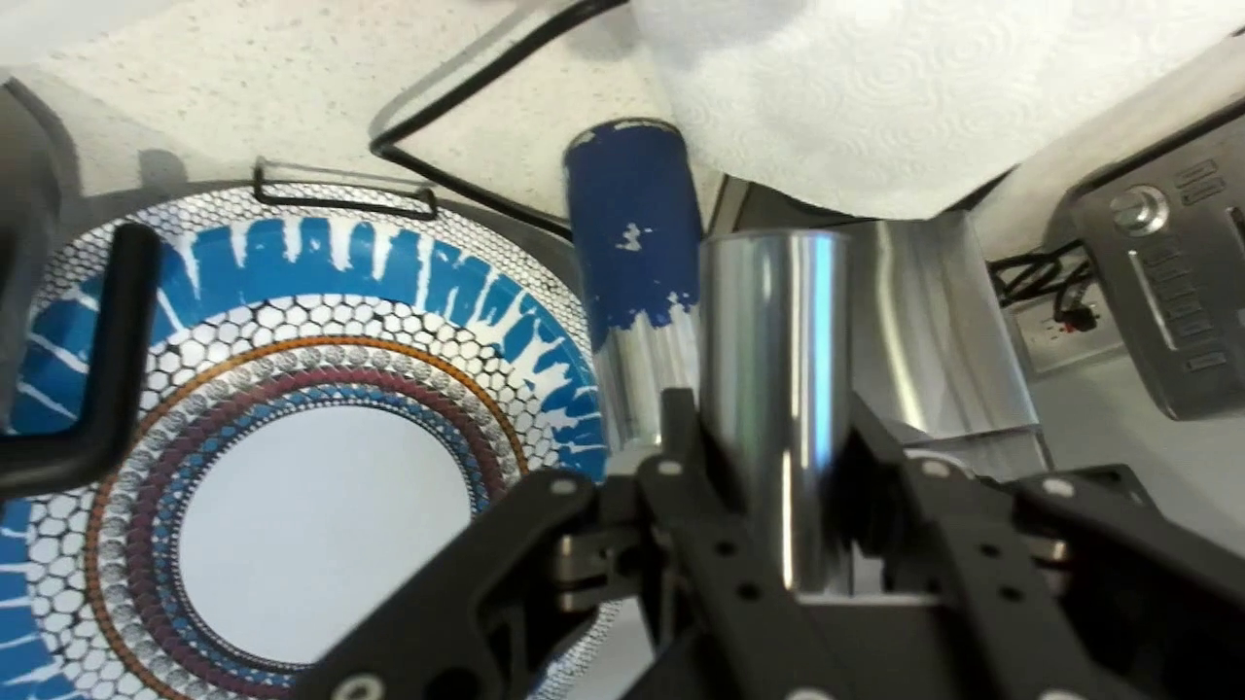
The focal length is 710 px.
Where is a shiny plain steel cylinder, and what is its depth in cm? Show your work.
Location: (775, 343)
Edges: (701, 411), (847, 411)
Apparent span = 847 - 701 = 146 px
Real span ≈ 2.8 cm
Distance from the camera = focal length × real span / apparent span = 710 × 2.8 / 146 = 13.6 cm
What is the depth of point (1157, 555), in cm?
10.2
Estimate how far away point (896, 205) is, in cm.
36.6
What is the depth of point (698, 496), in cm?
11.5
